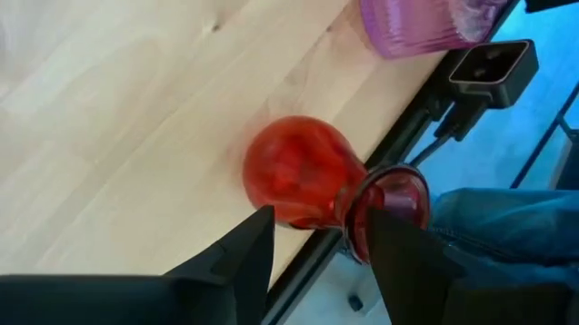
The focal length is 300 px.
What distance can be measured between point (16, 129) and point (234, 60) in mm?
114

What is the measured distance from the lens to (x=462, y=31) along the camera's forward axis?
165 millimetres

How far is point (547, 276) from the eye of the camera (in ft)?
1.38

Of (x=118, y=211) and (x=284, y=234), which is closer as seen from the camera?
(x=118, y=211)

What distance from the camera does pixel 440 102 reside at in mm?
247

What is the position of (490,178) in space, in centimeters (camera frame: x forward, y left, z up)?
(175.0, -121.2, -9.7)

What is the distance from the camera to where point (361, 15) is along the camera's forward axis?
0.21 m

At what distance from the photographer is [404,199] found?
0.12 meters

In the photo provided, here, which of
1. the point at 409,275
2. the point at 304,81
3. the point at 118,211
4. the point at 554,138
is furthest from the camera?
the point at 554,138

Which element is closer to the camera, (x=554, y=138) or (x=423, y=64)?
(x=423, y=64)

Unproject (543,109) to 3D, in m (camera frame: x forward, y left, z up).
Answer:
(1.845, -1.614, 0.338)

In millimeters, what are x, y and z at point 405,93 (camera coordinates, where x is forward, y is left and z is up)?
(243, -97, 58)

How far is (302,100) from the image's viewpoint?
0.20m

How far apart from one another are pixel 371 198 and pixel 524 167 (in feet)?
7.62

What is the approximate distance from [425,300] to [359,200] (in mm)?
52

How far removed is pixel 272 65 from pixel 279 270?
0.491ft

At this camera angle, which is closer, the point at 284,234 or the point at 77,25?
the point at 77,25

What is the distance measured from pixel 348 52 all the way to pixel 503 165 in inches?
79.76

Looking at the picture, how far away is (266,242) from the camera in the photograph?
0.09 meters

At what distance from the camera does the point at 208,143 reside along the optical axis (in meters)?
0.18

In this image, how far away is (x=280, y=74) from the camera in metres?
0.19

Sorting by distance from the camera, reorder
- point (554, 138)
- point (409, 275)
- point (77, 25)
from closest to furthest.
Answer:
point (409, 275) < point (77, 25) < point (554, 138)

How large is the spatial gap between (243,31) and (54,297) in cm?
17.1
